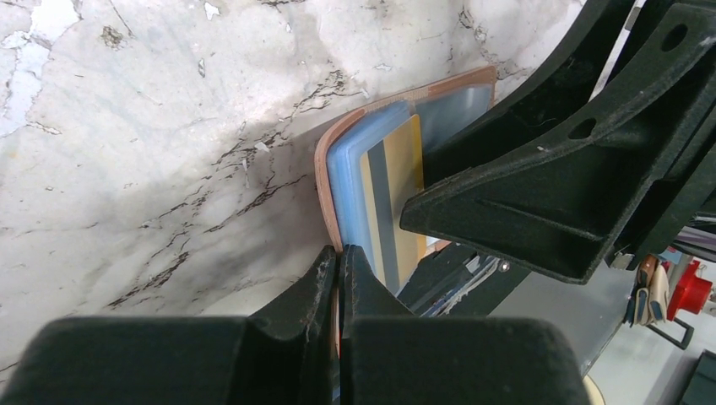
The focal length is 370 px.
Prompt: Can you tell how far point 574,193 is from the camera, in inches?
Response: 5.5 inches

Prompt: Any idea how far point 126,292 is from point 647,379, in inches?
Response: 109.7 inches

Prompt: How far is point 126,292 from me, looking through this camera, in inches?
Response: 5.1 inches

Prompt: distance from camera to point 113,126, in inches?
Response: 4.4 inches

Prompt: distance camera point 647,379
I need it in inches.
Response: 82.2 inches

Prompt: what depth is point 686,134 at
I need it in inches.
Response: 4.4 inches

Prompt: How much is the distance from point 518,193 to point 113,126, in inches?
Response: 5.7 inches

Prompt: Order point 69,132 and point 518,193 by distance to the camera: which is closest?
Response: point 69,132

